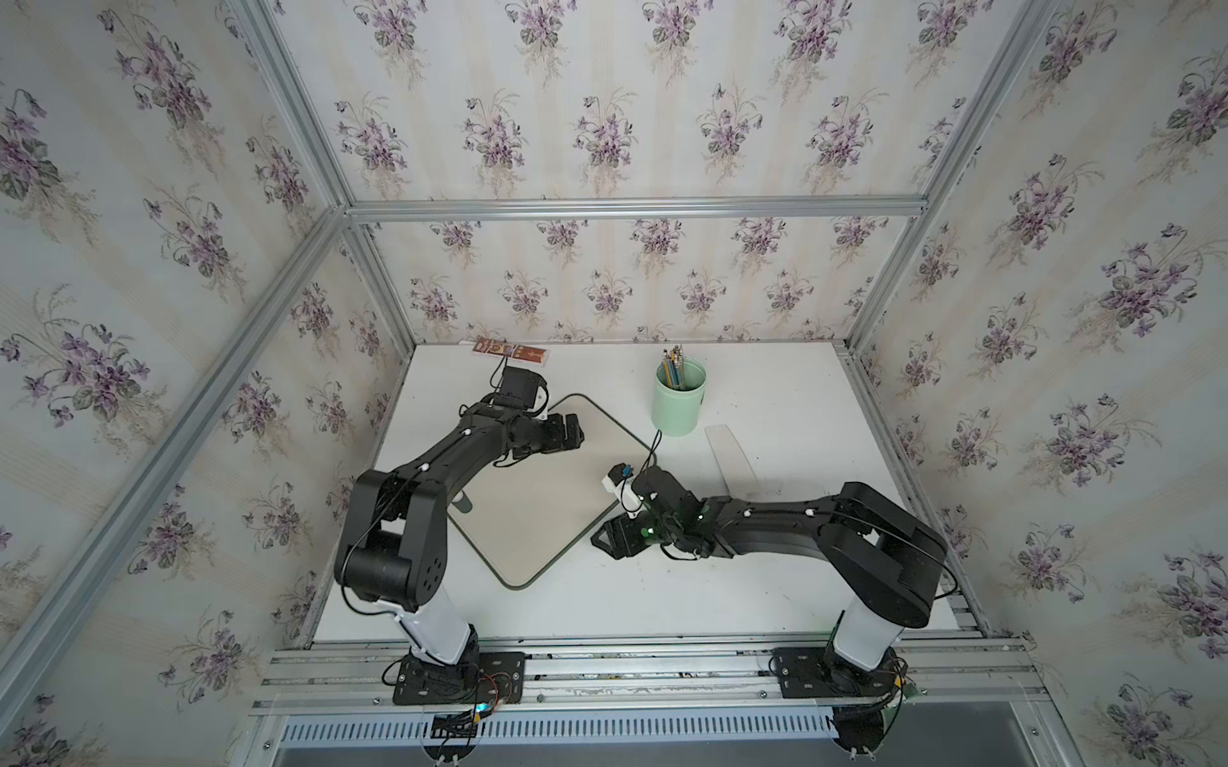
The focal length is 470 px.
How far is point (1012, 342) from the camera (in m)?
0.819
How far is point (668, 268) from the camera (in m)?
1.116
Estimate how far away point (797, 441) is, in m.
1.041
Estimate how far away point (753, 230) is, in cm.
104.8
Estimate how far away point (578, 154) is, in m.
0.918
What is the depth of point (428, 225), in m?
1.025
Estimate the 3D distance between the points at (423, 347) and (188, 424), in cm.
66.9
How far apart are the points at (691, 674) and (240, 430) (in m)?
0.810
